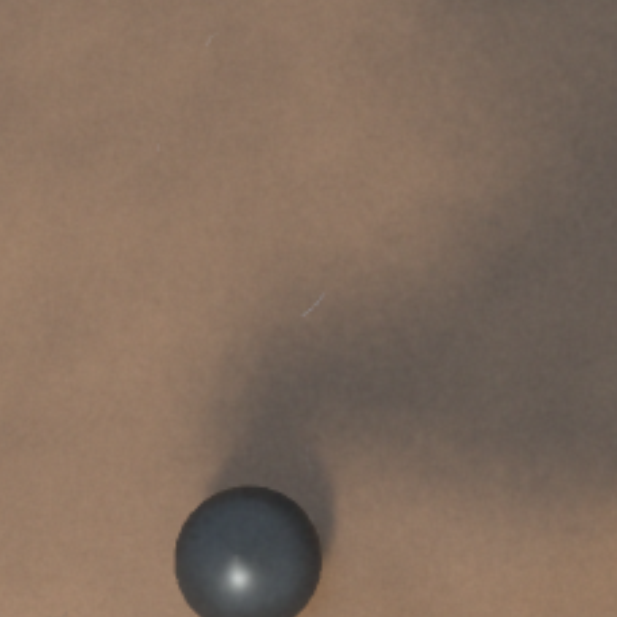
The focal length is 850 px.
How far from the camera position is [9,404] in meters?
0.235

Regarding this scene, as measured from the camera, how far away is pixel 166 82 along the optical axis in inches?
10.63

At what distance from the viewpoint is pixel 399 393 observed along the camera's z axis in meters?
0.227

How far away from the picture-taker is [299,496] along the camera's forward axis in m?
0.218

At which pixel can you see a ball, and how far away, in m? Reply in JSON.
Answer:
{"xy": [247, 561], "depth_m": 0.178}

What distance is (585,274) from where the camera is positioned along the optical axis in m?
0.235

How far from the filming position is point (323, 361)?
0.232 metres

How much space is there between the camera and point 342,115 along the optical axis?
260 millimetres

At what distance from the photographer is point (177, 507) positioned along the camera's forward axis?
22.0 cm
